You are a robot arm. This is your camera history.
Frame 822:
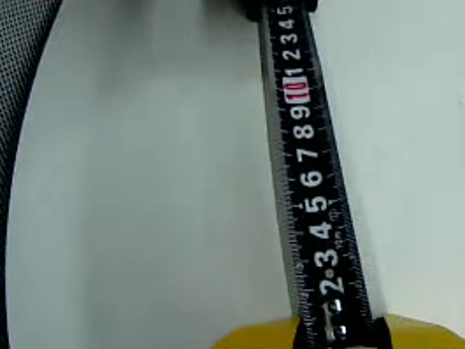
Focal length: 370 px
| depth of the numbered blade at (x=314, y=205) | 12 cm |
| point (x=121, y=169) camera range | 17 cm |
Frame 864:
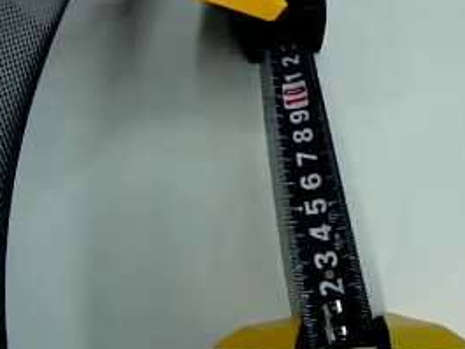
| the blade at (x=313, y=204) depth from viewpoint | 12 cm |
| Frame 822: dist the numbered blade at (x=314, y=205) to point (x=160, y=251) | 7 cm |
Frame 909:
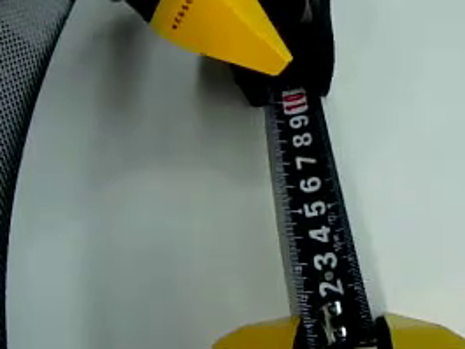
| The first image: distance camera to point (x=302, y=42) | 15 cm |
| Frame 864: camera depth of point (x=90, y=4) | 24 cm |
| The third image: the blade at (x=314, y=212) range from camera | 12 cm |
